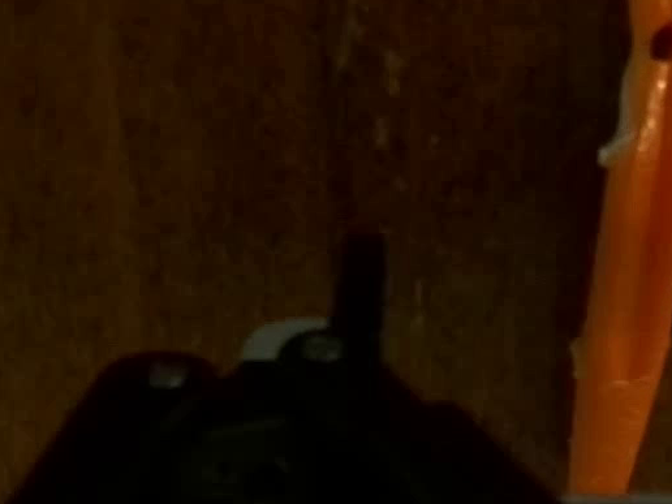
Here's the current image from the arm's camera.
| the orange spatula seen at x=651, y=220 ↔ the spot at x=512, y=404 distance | 5.0 cm. |
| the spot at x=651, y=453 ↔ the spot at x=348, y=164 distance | 8.9 cm. |
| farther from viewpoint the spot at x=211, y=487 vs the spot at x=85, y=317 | The spot at x=85, y=317. |
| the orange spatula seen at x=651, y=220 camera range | 17.0 cm. |
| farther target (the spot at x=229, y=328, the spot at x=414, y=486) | The spot at x=229, y=328. |
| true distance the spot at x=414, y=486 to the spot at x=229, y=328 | 10.5 cm. |
